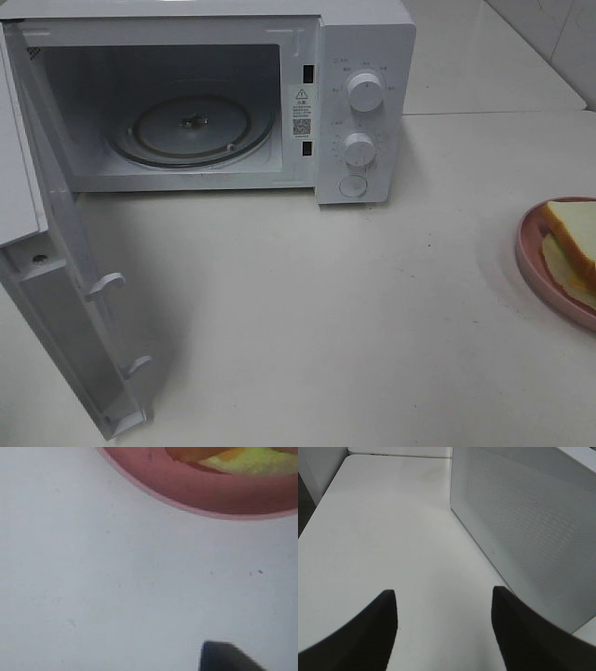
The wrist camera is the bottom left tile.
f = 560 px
> How far into the scene is point [261, 511], counting from the camera (inches)? Number only.
12.5
> distance from point [47, 475] to point [112, 550] (inches)? Number only.
2.3
> Estimate depth: point [127, 601]. Use inches. Number only.
13.4
> Estimate the camera's range to point [234, 592]. Use inches. Number only.
13.8
> Guess how far point [112, 550] is from the lens. Use inches. Number only.
13.2
